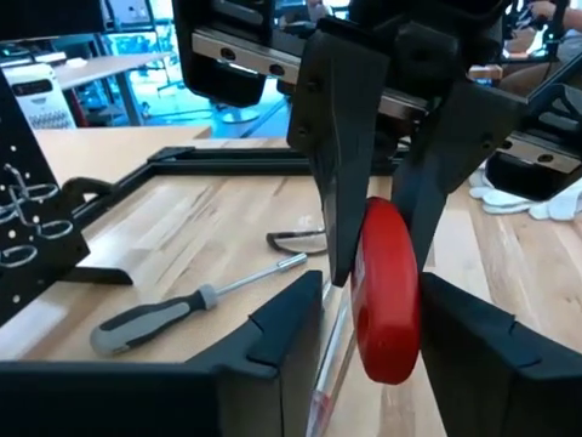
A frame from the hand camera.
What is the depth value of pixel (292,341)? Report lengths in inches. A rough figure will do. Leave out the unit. 3
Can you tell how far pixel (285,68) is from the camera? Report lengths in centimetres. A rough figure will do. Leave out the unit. 16
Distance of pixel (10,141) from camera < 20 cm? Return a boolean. false
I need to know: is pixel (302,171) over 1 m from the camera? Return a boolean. false
